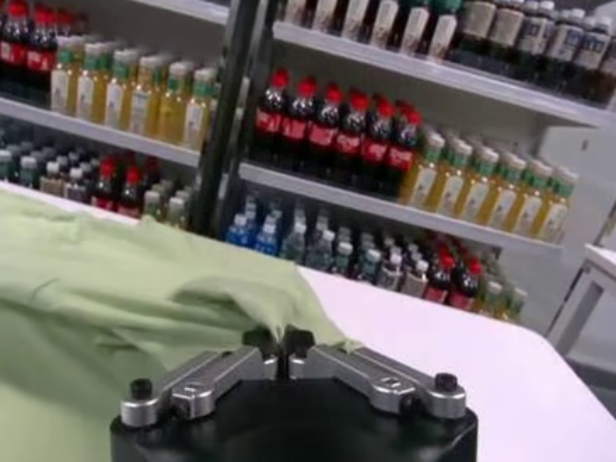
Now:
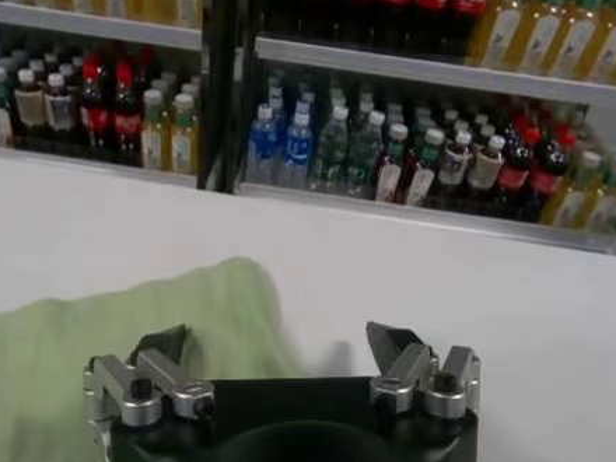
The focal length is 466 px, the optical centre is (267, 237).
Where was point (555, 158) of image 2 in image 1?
[467, 284]
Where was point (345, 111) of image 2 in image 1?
[304, 227]
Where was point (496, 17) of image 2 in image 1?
[418, 172]
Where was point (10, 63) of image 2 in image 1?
[40, 156]
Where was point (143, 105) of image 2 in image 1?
[143, 201]
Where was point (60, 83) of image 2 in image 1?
[79, 176]
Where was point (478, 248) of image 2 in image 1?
[356, 287]
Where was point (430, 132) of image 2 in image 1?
[370, 251]
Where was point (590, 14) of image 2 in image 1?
[484, 179]
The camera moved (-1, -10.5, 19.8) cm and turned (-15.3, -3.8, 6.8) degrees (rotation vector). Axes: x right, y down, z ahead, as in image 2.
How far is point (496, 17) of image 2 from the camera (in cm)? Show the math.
Same point in image 1: (418, 172)
Lens distortion: small
With the camera's turn undone = (418, 172) rotated by (15.3, 3.8, -6.8) degrees = (450, 11)
Disparity in x = 450 - 496 = -46 px
Pixels from centre = 450 - 267 = 183 px
Depth = (focal length × move right - pixels from centre × move ahead) / disparity = (466 × (-1) - 183 × 19.8) / (-46) = (-466 - 3623.4) / (-46) = -4089.4 / (-46) = 88.9 cm
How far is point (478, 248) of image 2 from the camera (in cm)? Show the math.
Same point in image 1: (356, 287)
Lens distortion: small
With the camera's turn undone = (356, 287) rotated by (15.3, 3.8, -6.8) degrees = (388, 149)
Disparity in y = 149 - 248 = -99 px
Pixels from centre = 149 - 237 = -88 px
Depth = (focal length × move down - pixels from centre × move ahead) / disparity = (466 × (-10.5) - (-88) × 19.8) / (-99) = (-4893 - (-1742.4)) / (-99) = -3150.6 / (-99) = 31.8 cm
